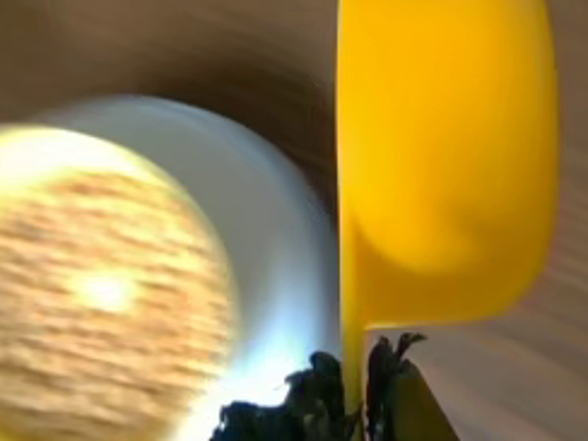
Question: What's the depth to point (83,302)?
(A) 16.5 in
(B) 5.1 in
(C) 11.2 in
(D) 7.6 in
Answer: C

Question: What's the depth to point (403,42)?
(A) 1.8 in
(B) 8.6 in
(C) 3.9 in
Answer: C

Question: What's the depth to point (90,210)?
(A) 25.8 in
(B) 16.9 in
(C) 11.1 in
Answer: C

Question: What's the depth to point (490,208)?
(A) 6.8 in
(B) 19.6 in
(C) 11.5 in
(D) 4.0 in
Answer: D

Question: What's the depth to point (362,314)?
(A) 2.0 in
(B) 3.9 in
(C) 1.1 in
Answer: B

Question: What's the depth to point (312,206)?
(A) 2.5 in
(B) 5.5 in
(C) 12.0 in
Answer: C

